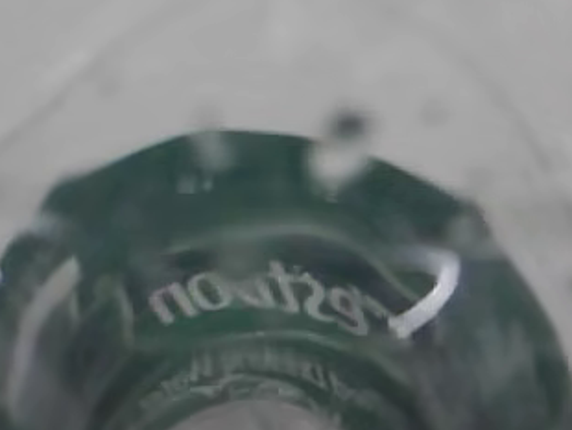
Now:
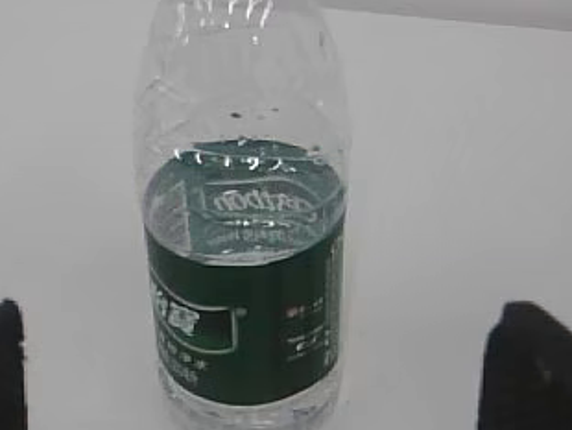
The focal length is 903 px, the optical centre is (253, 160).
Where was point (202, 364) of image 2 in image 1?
out of view
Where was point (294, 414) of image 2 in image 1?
out of view
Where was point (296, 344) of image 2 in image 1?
out of view
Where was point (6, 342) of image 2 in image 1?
on the gripper
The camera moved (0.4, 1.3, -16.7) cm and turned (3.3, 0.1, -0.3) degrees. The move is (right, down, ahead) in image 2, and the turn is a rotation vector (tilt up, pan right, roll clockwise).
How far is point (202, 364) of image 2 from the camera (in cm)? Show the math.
Match in image 1: out of view, so can't triangulate
Estimated depth ≈ 26.2 cm
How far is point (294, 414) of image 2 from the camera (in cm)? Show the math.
Match in image 1: out of view, so can't triangulate
Estimated depth ≈ 27.7 cm
